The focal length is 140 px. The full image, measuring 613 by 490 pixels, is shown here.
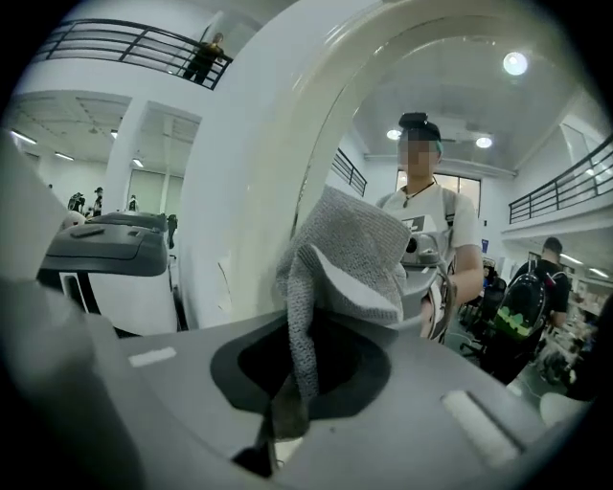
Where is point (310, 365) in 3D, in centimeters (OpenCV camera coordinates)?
(0.3, 8.4, 8.0)

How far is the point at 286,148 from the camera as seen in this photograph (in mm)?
106

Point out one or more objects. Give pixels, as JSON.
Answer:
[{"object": "cloth", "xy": [344, 268]}]

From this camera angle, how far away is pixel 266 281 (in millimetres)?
116

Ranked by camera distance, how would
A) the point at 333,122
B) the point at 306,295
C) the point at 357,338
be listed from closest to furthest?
the point at 357,338 < the point at 306,295 < the point at 333,122

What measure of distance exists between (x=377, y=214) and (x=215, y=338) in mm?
123

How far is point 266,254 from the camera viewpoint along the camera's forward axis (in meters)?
0.115

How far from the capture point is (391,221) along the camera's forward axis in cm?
9.7

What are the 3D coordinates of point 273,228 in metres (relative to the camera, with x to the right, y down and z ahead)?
(-0.027, -0.010, 0.115)

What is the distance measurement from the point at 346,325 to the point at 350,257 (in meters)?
0.045

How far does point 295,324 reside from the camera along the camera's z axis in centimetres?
8.1

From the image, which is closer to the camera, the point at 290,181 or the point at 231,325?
the point at 231,325

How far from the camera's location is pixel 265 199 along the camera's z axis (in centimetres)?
11.3

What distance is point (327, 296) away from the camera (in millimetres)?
92

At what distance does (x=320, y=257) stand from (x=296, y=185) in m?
0.066

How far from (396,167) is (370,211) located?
6531 mm

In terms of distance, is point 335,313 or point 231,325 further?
point 335,313

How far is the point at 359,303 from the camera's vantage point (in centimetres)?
8.3
